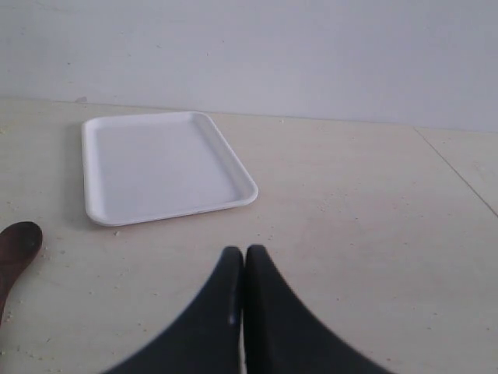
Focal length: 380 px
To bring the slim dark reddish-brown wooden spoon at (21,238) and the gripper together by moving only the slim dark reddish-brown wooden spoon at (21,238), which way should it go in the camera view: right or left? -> right
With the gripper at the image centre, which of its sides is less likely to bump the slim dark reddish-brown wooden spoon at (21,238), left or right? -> right
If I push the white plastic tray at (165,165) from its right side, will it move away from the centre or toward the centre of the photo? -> away from the centre
